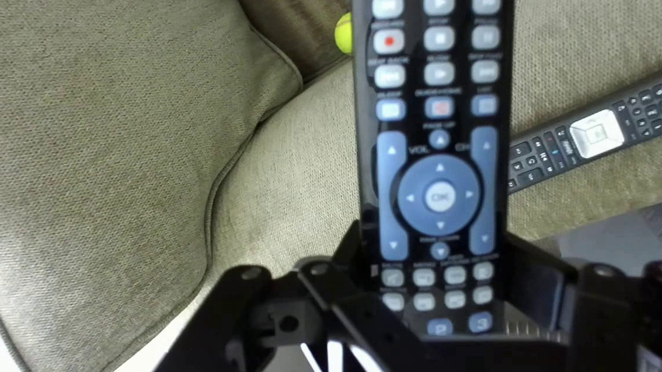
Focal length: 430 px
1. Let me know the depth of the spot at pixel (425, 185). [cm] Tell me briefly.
Depth: 14.0 cm.
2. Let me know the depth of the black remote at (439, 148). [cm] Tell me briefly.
Depth: 13.8 cm.
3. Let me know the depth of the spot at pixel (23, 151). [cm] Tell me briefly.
Depth: 41.0 cm.
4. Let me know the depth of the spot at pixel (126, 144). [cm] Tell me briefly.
Depth: 46.1 cm.
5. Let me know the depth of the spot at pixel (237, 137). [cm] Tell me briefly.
Depth: 56.0 cm.
